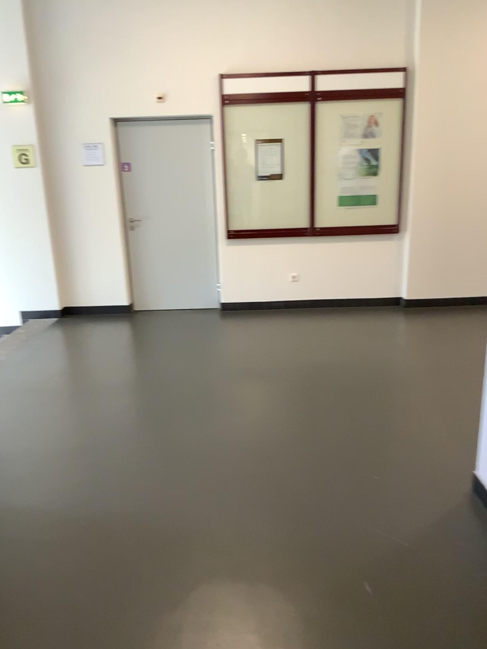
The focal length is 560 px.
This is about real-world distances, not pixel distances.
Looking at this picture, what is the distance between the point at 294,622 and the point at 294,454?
3.75ft

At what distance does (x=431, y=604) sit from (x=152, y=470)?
58.6 inches

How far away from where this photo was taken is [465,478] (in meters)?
2.79

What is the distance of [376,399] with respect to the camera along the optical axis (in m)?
3.72

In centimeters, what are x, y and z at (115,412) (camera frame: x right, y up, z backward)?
(-83, -58, -363)

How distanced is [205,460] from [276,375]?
1300 mm

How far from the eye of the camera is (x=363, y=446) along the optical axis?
3.12 metres

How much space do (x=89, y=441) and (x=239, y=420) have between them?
2.96 ft

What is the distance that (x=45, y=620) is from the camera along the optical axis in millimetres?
1995

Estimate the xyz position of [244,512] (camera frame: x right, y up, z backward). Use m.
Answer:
(0.01, -0.86, -2.56)

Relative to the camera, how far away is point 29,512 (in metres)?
2.61

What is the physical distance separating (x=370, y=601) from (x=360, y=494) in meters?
0.68

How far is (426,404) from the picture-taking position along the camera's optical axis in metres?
3.62

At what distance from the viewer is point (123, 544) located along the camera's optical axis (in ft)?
7.77

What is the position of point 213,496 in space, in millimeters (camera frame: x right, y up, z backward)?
(-145, -828, -2685)

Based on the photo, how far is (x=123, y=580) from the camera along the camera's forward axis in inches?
85.3

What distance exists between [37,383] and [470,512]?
3.07m

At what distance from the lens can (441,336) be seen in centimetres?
491
